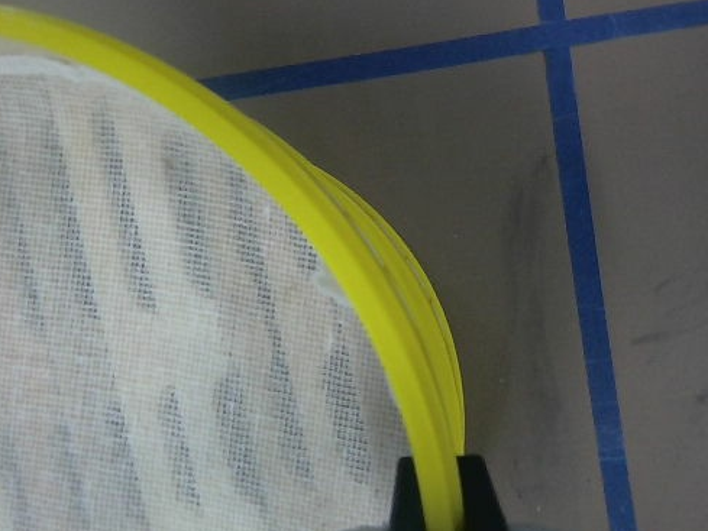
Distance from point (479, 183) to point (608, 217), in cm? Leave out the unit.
5.0
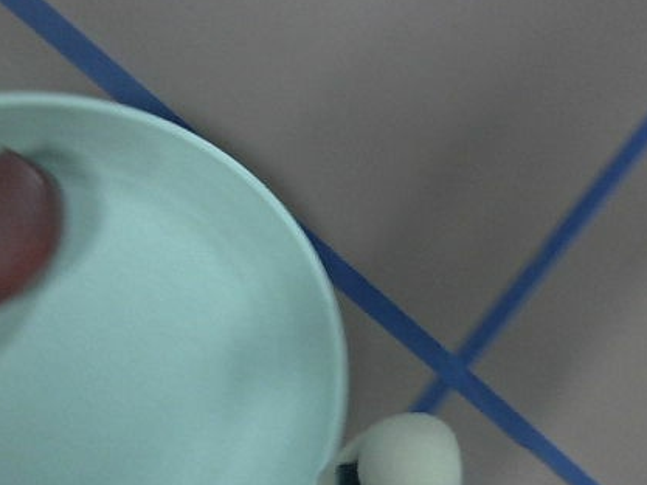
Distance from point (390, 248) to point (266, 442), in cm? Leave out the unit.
8.7
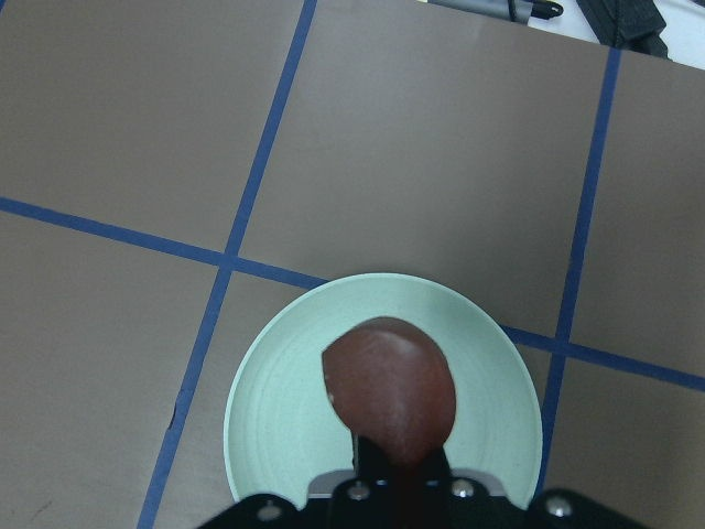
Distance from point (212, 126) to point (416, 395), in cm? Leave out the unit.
30.2
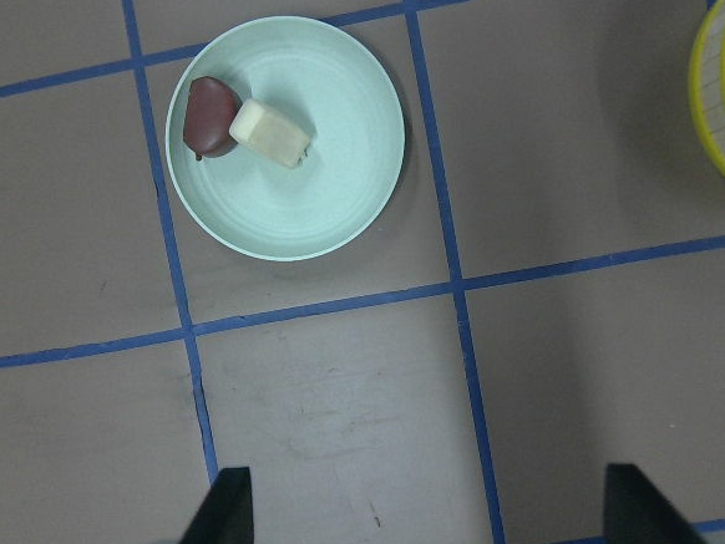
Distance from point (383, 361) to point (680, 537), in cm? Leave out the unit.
39.7
